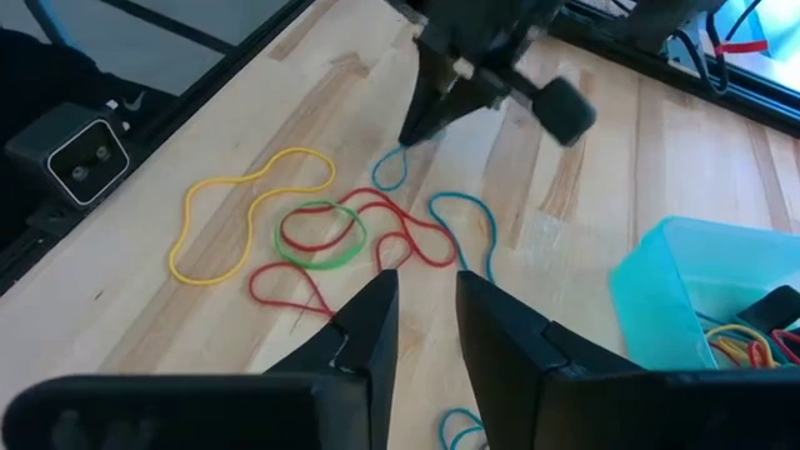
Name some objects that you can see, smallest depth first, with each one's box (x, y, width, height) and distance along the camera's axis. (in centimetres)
1. black plastic object: [5, 102, 126, 107], 22.8 cm
2. black plastic object: [388, 0, 207, 146], 26.9 cm
3. red rubber band: [748, 341, 14, 28], 27.7 cm
4. green rubber band: [274, 200, 94, 70], 27.8 cm
5. black plastic object: [738, 285, 62, 50], 31.0 cm
6. red rubber band: [280, 188, 178, 80], 31.2 cm
7. turquoise plastic bin: [610, 218, 190, 152], 31.6 cm

